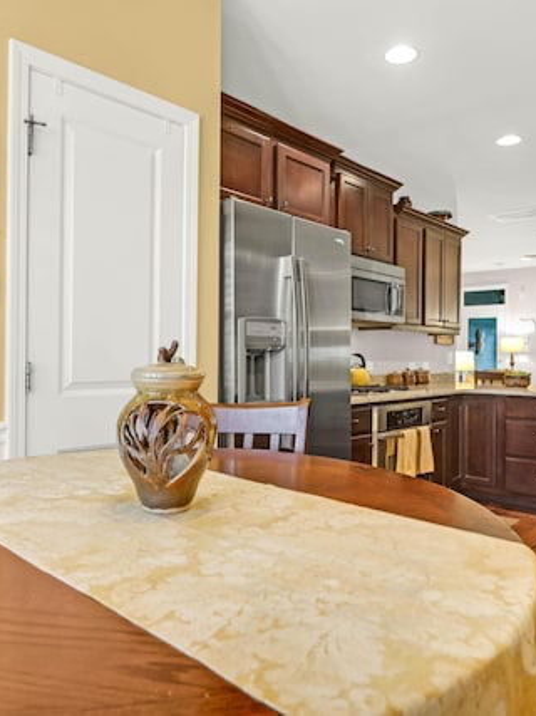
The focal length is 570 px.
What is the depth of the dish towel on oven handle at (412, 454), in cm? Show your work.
Edge pixels: (414, 427), (414, 477)
Actual size ≈ 33.6 cm
Size in the image = 477 − 427 = 50 px
Depth = focal length × actual size ÷ size in the image = 570 × 33.6 ÷ 50 = 383.0 cm
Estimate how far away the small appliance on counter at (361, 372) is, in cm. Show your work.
Edge pixels: (358, 352), (361, 387)
Actual size ≈ 25.5 cm
Size in the image = √((361 − 358)² + (387 − 352)²) = 35 px
Depth = focal length × actual size ÷ size in the image = 570 × 25.5 ÷ 35 = 415.3 cm
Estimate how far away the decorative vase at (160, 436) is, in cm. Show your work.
Edge pixels: (147, 365), (186, 508)
Actual size ≈ 24.1 cm
Size in the image = √((186 − 147)² + (508 − 365)²) = 148 px
Depth = focal length × actual size ÷ size in the image = 570 × 24.1 ÷ 148 = 92.8 cm
